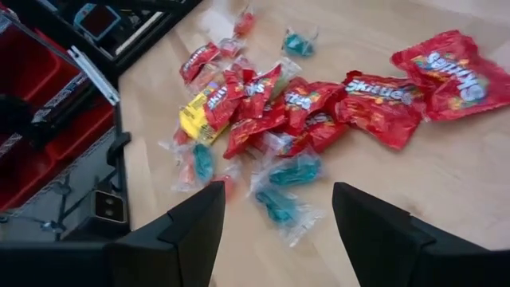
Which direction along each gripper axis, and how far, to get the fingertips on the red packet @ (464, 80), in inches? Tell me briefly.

Shift 5.8 inches right, 1.3 inches up and 4.0 inches forward.

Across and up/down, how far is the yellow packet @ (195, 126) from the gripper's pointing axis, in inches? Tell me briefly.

The gripper should go 3.6 inches left and 1.6 inches down.

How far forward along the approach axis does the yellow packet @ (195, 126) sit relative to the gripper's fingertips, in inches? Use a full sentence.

The gripper's remaining advance to be level with the yellow packet @ (195, 126) is 9.1 inches.

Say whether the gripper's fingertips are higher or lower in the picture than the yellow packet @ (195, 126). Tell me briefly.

In the picture, the gripper's fingertips appear lower than the yellow packet @ (195, 126).

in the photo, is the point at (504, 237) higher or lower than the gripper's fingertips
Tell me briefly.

The point at (504, 237) is lower in the photo.

